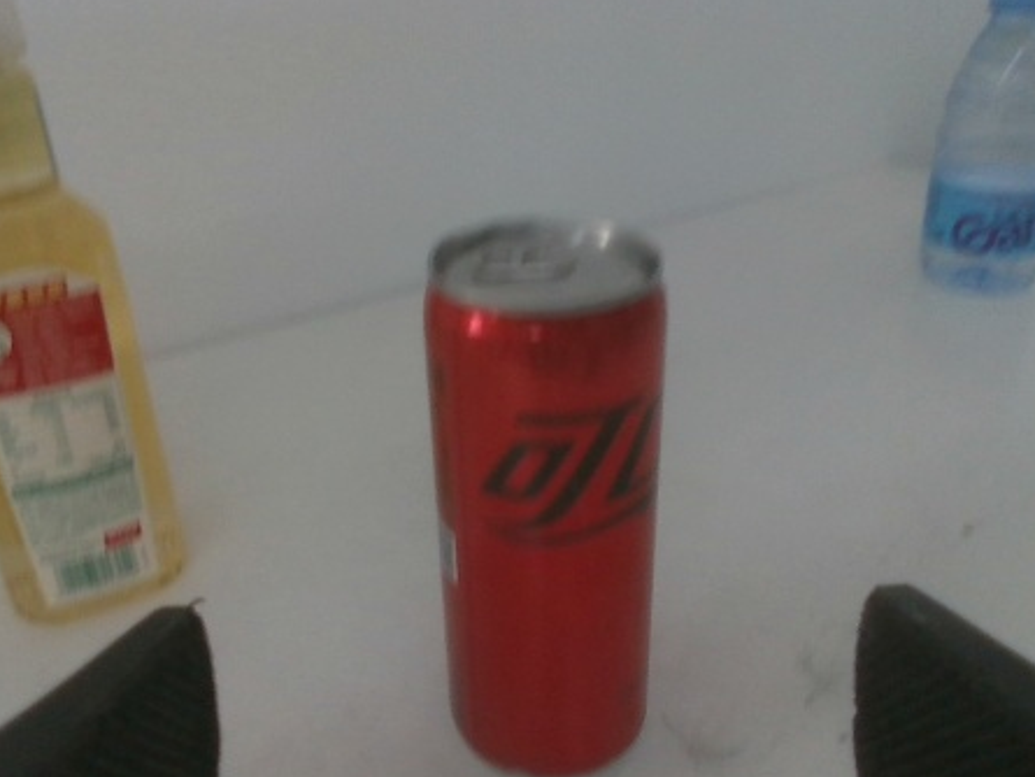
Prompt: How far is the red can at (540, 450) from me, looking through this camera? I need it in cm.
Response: about 23.1 cm

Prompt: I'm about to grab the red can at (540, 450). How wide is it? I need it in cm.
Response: about 5.3 cm

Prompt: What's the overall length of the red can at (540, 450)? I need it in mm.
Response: about 148 mm

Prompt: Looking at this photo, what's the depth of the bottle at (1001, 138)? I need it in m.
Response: about 0.520 m

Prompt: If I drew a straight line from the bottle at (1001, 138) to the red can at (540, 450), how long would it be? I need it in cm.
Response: about 40.0 cm

